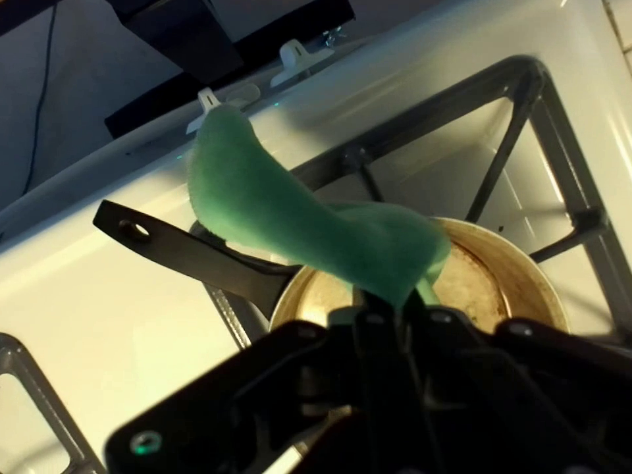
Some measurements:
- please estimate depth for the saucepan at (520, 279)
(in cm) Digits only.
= 28
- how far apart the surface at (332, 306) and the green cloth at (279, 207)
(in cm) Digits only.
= 17
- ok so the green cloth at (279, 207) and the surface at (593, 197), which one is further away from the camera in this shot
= surface at (593, 197)
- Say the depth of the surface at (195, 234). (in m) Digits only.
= 0.33
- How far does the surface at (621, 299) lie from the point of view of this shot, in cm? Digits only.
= 34
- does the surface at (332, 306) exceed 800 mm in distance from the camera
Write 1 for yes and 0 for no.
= 0
